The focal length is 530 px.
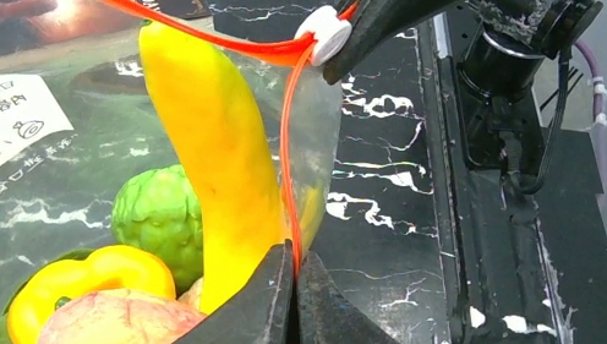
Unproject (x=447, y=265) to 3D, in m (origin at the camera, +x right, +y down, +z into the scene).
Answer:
(0.107, 0.069, 0.391)

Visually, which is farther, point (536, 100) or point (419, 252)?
point (536, 100)

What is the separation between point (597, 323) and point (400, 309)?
14.2 cm

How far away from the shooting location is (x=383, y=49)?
0.51m

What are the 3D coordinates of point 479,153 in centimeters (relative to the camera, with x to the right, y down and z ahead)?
(14.6, -1.5, 44.1)

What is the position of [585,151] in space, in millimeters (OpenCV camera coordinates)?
(243, -18, 455)

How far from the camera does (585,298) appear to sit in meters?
0.38

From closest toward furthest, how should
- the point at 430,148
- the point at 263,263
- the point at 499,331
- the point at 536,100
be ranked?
1. the point at 263,263
2. the point at 499,331
3. the point at 430,148
4. the point at 536,100

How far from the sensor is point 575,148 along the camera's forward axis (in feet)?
1.50

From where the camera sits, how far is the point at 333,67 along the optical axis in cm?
16.8

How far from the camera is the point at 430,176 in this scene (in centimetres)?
43.2

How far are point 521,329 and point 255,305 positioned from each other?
32.5cm

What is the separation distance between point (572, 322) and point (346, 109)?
0.792ft

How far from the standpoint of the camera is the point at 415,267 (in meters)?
0.39

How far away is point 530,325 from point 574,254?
0.231ft

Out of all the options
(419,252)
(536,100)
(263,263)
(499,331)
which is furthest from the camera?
(536,100)

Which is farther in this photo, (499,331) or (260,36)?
(260,36)

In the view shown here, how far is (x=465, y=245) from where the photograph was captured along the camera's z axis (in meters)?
0.40

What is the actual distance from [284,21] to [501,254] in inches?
11.47

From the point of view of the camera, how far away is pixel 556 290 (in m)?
0.38

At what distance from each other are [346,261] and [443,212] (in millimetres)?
90

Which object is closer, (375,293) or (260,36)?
(375,293)

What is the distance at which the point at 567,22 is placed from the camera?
0.38m
